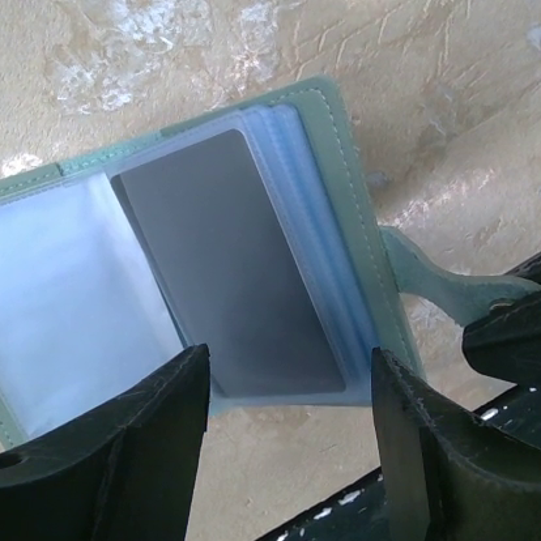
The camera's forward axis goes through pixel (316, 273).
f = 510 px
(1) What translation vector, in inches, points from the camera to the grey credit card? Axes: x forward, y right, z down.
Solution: (5.9, -1.4, -0.8)
